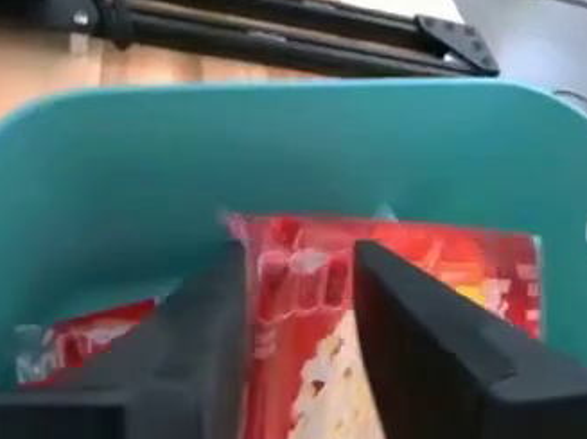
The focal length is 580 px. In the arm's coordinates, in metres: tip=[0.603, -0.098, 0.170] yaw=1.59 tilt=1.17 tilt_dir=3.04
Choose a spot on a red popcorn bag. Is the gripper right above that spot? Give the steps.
Red popcorn bag: pixel (324, 377)
Where the gripper would land: (278, 308)
Offset right in the picture ~ 0.013 m
Offset up in the picture ~ -0.009 m
Picture right, in the arm's axes = (cos(yaw), sin(yaw)) = (cos(1.59), sin(1.59)) = (-0.019, 1.000)
Picture up, in the arm's axes = (-sin(yaw), cos(yaw)) = (-1.000, -0.019)
Move = offset right * picture right + offset up * picture up = 0.013 * (-0.019, 1.000) + (-0.009) * (-1.000, -0.019) = (0.009, 0.013) m
Goal = tip + move = (0.603, -0.098) + (0.009, 0.013) = (0.612, -0.085) m
Length of the move = sqrt(0.009**2 + 0.013**2) = 0.016 m
Lined up (within 0.02 m)? 0.016 < 0.02, so yes
